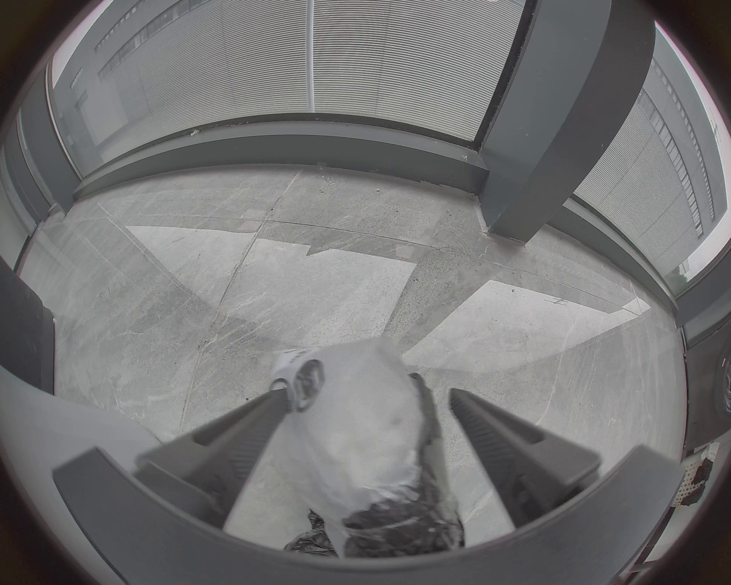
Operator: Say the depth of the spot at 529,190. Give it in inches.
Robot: 5.7 inches
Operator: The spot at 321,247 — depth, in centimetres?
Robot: 19.7 centimetres
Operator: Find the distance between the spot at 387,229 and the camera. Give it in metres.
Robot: 0.224 metres
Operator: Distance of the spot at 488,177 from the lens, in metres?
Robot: 0.201 metres
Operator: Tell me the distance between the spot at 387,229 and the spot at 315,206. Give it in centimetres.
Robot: 8.6 centimetres
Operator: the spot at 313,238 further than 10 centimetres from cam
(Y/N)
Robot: Y
